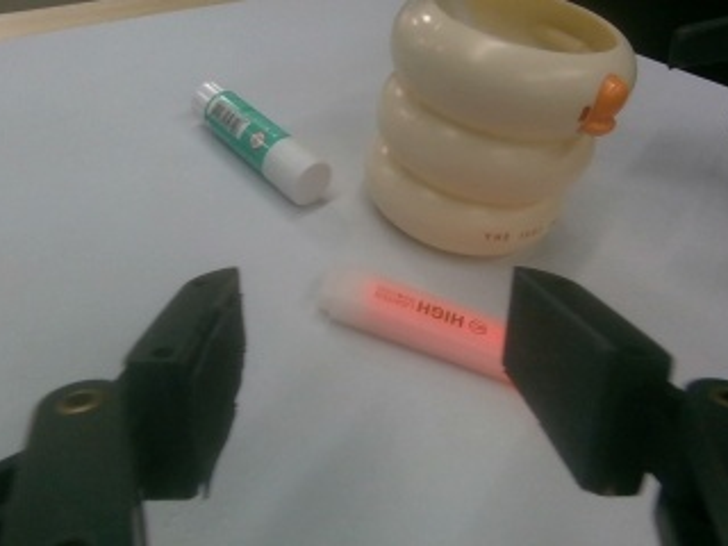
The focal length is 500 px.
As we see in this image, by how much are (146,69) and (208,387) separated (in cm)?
31.6

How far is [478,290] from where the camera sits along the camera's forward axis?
9.21 inches

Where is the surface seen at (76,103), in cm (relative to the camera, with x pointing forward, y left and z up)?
(28.0, 17.1, 10.1)

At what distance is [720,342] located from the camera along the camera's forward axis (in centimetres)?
23.7

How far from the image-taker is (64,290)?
19.1 cm

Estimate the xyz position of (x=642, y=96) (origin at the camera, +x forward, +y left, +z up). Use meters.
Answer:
(0.431, -0.233, 0.148)

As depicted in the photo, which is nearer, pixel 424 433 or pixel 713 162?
pixel 424 433

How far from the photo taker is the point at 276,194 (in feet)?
0.838

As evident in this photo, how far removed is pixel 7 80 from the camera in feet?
0.933

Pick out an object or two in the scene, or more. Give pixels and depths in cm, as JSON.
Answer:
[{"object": "glue stick", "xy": [260, 142], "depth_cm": 24.9}, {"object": "highlighter", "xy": [415, 319], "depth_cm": 19.6}, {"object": "holder", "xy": [499, 126], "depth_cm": 19.2}]

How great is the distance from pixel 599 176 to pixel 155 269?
27.5 centimetres

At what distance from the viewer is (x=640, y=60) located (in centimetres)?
49.0

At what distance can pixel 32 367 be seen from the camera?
16.6 cm

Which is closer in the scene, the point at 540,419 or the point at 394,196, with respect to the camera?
the point at 540,419

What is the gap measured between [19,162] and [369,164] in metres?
0.178

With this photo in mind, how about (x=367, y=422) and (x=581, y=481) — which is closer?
(x=581, y=481)

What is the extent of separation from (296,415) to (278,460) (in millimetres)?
18

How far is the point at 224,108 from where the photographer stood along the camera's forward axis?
26.4cm
